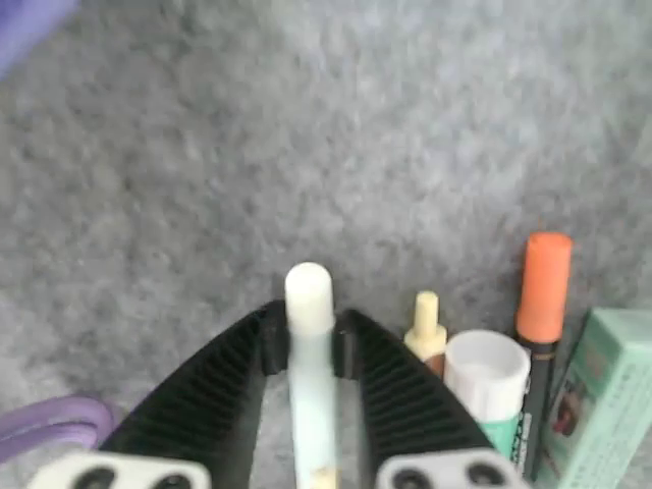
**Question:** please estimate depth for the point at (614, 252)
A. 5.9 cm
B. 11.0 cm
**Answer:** B

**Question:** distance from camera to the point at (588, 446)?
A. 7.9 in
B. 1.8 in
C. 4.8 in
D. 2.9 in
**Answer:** C

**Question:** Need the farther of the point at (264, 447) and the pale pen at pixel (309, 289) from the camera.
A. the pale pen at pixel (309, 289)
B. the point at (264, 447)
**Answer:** B

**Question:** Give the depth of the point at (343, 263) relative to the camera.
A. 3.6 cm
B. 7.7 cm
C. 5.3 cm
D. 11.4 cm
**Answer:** D

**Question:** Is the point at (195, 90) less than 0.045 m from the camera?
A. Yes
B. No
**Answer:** B

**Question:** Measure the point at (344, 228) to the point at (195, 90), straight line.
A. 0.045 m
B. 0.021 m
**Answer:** A

